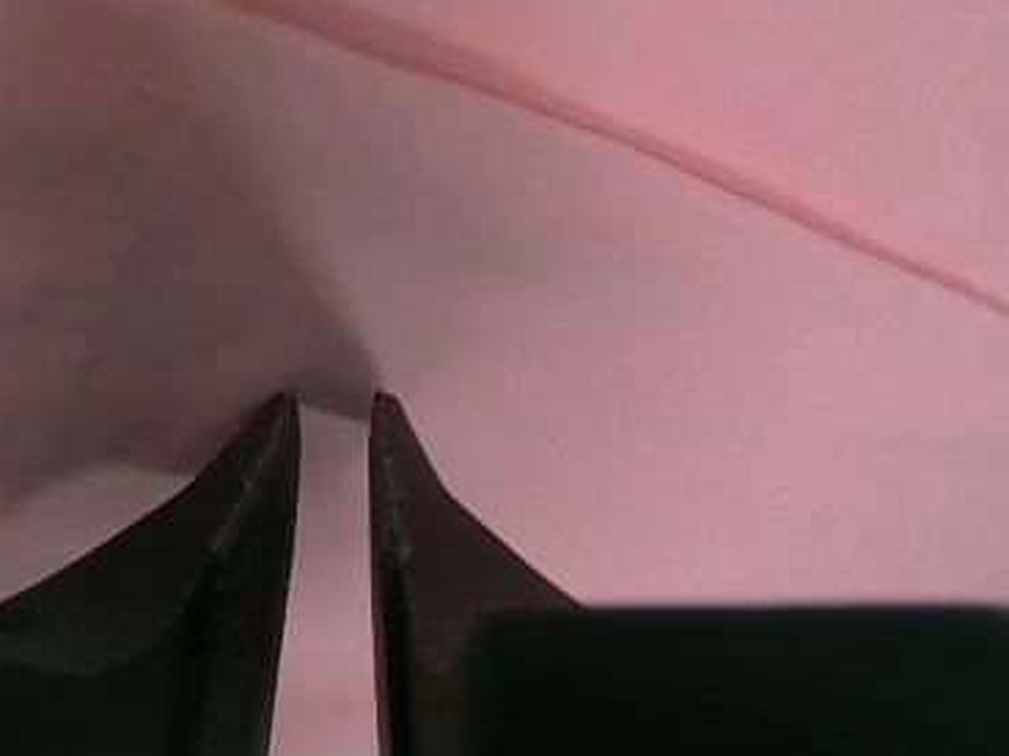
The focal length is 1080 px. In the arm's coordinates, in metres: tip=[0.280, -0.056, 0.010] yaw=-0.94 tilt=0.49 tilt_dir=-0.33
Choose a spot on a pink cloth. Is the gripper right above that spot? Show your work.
Pink cloth: pixel (680, 50)
Spot straight below the gripper: (322, 405)
Gap right in the picture ≈ 0.050 m
Gap up in the picture ≈ 0.045 m
Picture right, in the arm's axes = (cos(yaw), sin(yaw)) = (cos(-0.94), sin(-0.94)) = (0.590, -0.808)
Picture up, in the arm's axes = (-sin(yaw), cos(yaw)) = (0.808, 0.590)
Move = gap right × picture right + gap up × picture up = 0.050 × (0.590, -0.808) + 0.045 × (0.808, 0.590) = (0.066, -0.014) m
Target = tip + move = (0.280, -0.056) + (0.066, -0.014) = (0.346, -0.070) m
Length of the move = √(0.066² + (-0.014)²) = 0.067 m
Lined up (within 0.02 m)? 0.067 ≥ 0.02, so no
